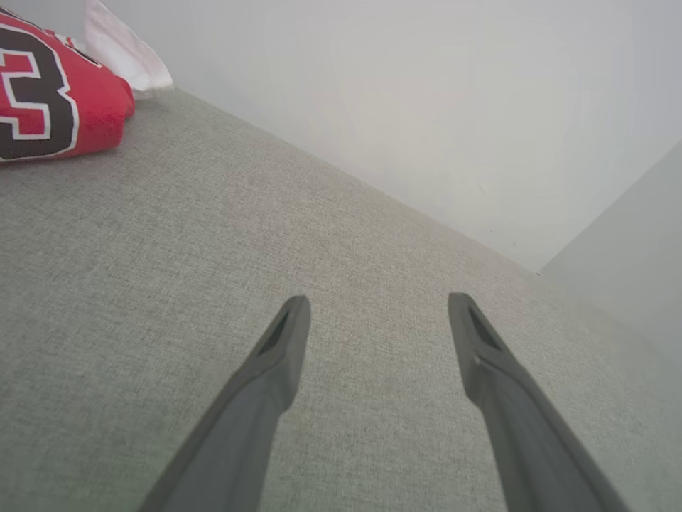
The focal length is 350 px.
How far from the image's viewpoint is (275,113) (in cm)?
58.4

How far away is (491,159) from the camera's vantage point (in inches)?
24.10

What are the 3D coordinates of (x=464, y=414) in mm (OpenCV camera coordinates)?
(82, 105, 227)

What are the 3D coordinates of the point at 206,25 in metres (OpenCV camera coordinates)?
(-0.194, -0.332, 0.509)

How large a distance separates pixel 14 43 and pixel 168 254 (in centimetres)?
13.6

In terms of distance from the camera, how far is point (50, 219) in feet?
0.67

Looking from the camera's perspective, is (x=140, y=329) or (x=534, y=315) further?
(x=534, y=315)

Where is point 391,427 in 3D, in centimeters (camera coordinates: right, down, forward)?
(2.9, 9.8, 20.1)

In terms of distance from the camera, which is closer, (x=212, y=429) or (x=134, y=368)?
(x=212, y=429)

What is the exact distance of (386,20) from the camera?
0.49 metres

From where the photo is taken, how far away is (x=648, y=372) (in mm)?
411

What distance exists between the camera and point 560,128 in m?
0.57

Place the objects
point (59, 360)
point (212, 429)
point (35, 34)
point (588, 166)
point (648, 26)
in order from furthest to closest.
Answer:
point (588, 166) → point (648, 26) → point (35, 34) → point (59, 360) → point (212, 429)

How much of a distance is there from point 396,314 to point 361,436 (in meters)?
0.09

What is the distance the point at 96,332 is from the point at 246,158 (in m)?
0.20

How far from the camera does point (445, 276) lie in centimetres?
33.0

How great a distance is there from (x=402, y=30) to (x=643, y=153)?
50.8cm

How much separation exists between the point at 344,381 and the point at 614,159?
2.273ft

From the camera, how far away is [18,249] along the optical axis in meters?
0.18

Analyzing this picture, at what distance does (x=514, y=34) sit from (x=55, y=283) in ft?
2.01

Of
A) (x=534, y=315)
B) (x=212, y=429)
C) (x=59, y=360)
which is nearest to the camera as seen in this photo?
(x=212, y=429)

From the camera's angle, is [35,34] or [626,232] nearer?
[35,34]

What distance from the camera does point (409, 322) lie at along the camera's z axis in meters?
0.26
